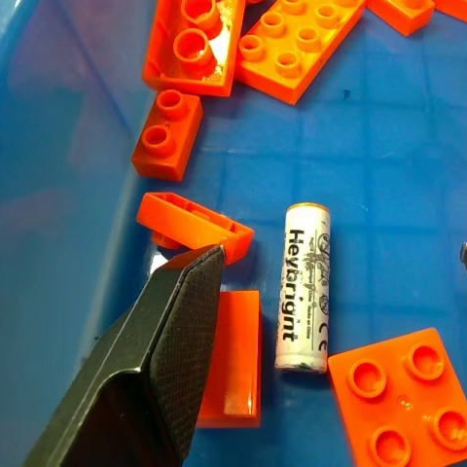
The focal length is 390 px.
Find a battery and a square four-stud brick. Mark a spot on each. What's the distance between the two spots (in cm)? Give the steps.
Battery: pixel (304, 285), depth: about 11.2 cm
Square four-stud brick: pixel (406, 406), depth: about 9.9 cm
Gap in the image plane: about 3.9 cm
Depth gap = 11.2 - 9.9 = 1.3 cm
Total distance = sqrt(gap in the image plane^2 + depth gap^2) = sqrt(3.9^2 + 1.3^2) = 4.1 cm
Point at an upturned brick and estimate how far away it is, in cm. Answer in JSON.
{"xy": [231, 361], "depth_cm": 10.3}
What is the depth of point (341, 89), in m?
0.16
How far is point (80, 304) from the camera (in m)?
0.11
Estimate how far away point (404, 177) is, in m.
0.14
